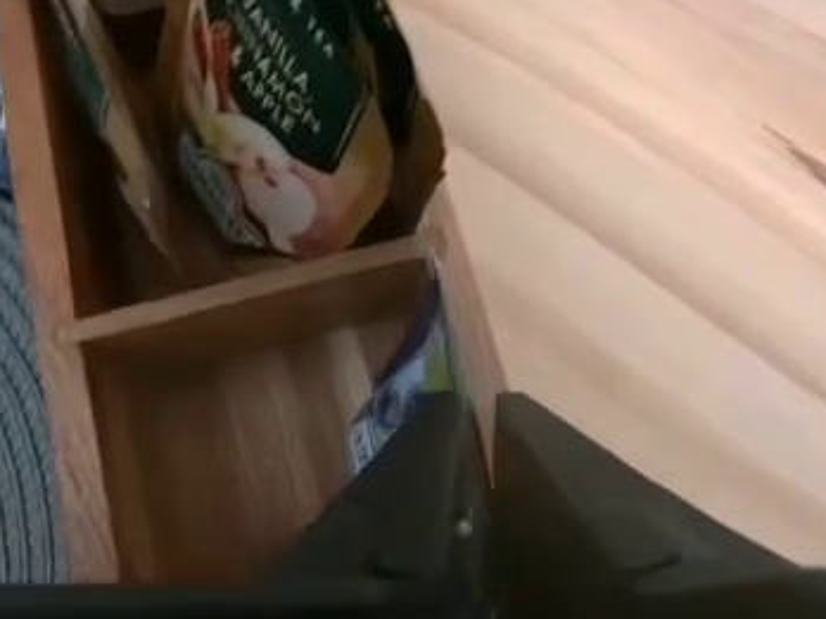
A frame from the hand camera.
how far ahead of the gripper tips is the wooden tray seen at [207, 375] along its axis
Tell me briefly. That'd be 0.058 meters.
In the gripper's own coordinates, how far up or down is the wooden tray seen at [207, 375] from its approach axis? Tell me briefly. It's 0.022 meters down in the gripper's frame.
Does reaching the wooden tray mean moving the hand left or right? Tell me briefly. Looks like left.
